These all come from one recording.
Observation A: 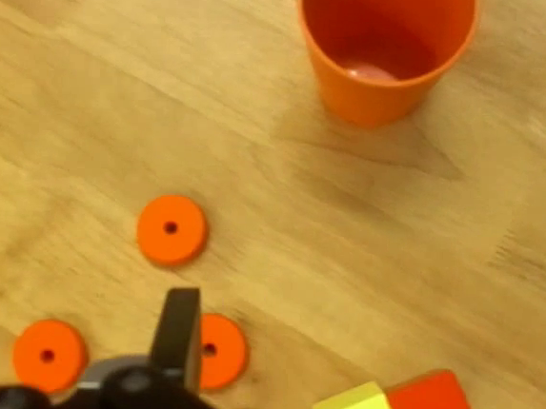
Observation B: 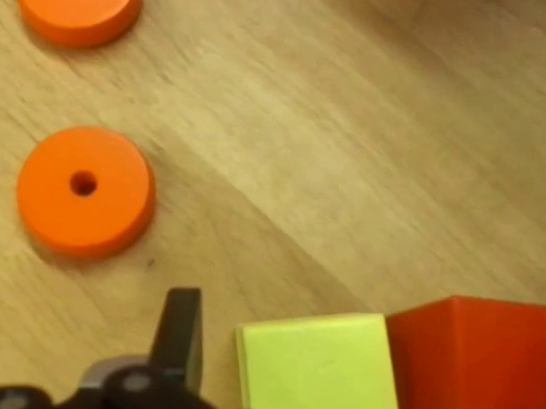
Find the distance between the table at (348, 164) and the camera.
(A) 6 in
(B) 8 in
B

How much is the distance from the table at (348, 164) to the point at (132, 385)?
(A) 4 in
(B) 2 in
A

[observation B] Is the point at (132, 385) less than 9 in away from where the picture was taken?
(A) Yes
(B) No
A

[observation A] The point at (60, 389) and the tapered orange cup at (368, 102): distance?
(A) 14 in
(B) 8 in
B

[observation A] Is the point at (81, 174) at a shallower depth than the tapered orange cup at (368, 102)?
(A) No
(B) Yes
A

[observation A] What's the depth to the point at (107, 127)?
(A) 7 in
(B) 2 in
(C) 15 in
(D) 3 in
C

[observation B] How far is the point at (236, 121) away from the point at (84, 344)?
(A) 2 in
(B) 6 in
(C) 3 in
C

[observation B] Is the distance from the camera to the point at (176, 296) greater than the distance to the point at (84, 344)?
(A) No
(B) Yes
A

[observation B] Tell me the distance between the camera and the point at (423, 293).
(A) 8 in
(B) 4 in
A

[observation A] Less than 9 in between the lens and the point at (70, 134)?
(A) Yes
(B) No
B

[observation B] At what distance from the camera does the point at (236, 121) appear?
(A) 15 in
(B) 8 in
B

